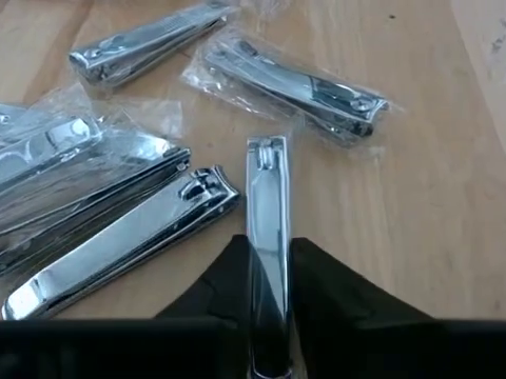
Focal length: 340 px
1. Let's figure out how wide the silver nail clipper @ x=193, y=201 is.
The silver nail clipper @ x=193, y=201: about 1.4 centimetres.
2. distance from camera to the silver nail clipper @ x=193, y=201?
I'd say 9.8 centimetres.
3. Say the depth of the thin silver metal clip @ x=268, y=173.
I'd estimate 9.9 centimetres.
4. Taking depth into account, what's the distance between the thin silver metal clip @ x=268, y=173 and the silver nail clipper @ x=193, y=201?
Approximately 2.3 centimetres.
